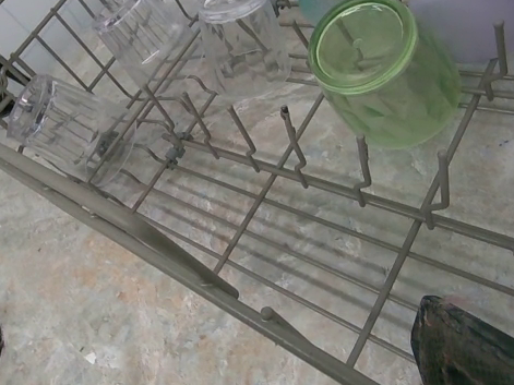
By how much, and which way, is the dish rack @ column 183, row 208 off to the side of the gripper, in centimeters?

1.7 cm to the left

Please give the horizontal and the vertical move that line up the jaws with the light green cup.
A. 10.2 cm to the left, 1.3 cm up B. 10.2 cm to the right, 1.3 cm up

B

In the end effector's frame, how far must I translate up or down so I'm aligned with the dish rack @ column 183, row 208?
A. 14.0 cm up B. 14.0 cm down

B

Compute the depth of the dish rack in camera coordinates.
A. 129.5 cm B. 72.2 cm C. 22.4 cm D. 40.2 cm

D

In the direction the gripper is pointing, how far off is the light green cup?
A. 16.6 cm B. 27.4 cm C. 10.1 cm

A

